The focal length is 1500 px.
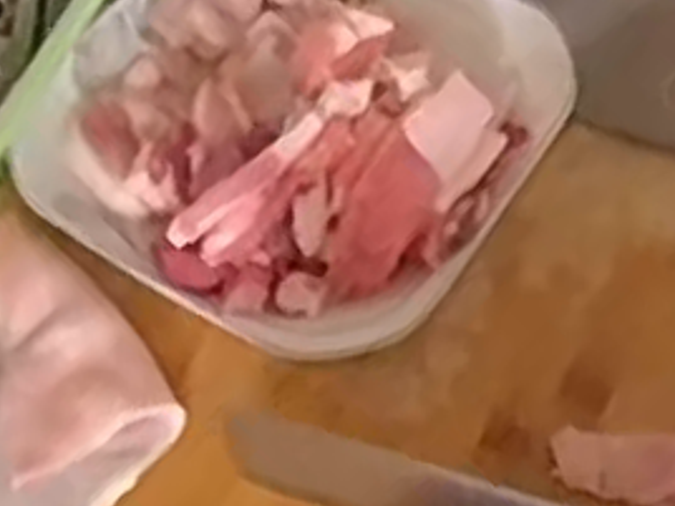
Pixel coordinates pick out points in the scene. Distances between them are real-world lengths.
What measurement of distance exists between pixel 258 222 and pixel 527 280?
115 millimetres

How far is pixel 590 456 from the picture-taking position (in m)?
0.546

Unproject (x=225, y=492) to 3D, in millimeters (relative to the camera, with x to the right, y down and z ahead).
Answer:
(-40, 87, 543)

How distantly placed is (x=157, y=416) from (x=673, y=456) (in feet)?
0.624

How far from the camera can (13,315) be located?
0.572 meters

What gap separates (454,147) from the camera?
554 mm

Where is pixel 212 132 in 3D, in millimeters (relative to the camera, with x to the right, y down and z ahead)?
(-47, -45, 568)

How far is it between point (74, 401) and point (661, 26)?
296mm

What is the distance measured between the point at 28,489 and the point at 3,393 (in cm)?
3.8

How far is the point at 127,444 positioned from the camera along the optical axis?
55.2 cm

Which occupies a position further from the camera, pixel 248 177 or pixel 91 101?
pixel 91 101

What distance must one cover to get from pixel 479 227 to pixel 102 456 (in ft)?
0.538

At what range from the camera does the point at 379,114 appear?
55.1 cm

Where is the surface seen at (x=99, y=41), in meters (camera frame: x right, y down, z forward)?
(-0.096, -0.086, 0.614)

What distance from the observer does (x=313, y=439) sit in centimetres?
54.6

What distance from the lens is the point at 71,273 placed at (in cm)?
57.9

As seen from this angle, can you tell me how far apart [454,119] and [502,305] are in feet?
0.263

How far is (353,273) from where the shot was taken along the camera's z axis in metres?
0.551

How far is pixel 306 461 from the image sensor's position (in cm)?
54.4
